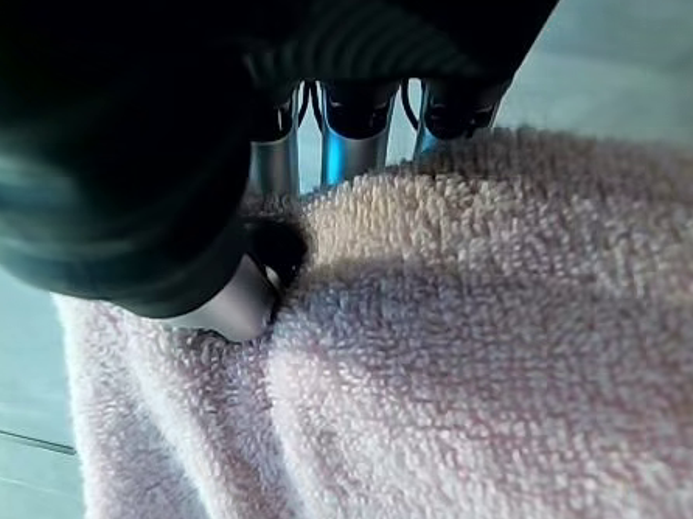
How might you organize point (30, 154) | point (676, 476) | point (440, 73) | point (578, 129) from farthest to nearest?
point (578, 129) → point (676, 476) → point (440, 73) → point (30, 154)

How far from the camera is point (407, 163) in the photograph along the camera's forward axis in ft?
0.410

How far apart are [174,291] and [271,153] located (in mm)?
53

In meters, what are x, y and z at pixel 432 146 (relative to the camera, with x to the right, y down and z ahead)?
(0.021, -0.027, 0.126)

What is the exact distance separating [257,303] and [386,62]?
0.049m

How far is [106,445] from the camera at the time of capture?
11.0cm

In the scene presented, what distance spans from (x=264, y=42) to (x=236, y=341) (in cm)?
5.4

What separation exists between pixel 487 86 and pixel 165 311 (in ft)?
0.263

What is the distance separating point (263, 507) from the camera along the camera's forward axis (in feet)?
0.319

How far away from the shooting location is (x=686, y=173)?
12.4cm

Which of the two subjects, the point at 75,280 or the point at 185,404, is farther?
the point at 185,404

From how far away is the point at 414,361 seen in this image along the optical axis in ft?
0.335

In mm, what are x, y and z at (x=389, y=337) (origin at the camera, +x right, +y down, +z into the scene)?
(9, 17, 103)

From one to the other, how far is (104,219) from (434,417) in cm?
7.7

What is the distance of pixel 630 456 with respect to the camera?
0.390 feet

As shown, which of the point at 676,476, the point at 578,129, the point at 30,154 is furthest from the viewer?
the point at 578,129

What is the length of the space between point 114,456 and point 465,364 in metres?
0.085

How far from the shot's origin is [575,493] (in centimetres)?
11.5

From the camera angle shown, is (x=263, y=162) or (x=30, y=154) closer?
(x=30, y=154)

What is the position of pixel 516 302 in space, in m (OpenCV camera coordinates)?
(0.039, 0.010, 0.113)

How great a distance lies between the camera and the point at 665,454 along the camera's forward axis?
11.9 cm

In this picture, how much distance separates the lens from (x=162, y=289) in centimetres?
8.0

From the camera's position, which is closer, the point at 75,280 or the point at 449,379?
the point at 75,280
